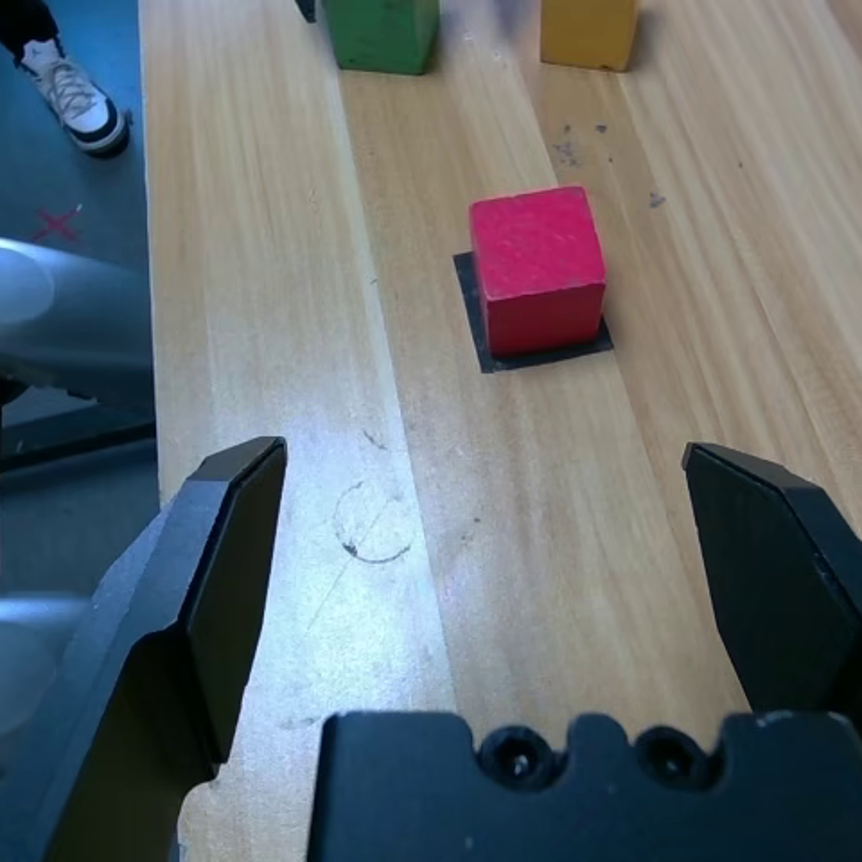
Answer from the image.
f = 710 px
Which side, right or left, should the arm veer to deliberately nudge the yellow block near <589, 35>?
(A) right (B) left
(A) right
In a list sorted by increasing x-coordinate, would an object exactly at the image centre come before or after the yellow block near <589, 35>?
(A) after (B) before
(B) before
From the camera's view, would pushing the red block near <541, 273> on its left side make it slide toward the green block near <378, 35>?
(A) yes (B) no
(B) no
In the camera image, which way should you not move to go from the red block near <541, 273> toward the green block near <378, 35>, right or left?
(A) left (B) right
(B) right
